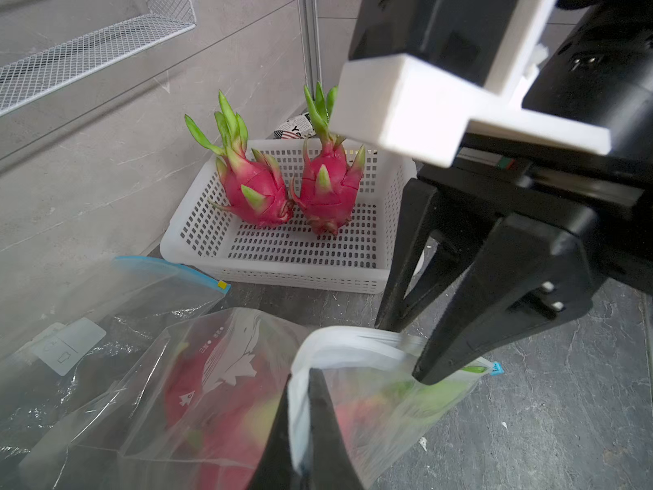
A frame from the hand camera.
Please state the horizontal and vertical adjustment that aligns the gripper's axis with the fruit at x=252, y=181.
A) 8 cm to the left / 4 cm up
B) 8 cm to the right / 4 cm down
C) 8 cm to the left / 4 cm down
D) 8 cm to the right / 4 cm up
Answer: C
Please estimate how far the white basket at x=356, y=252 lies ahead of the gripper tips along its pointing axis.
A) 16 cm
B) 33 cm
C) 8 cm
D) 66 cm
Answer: B
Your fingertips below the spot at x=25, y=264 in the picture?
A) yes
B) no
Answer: A
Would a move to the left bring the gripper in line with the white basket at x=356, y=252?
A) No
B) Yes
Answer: A
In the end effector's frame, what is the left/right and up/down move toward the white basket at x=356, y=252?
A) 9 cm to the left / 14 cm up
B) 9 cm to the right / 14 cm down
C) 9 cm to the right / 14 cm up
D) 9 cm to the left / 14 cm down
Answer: B
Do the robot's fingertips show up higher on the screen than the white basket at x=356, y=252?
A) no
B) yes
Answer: A
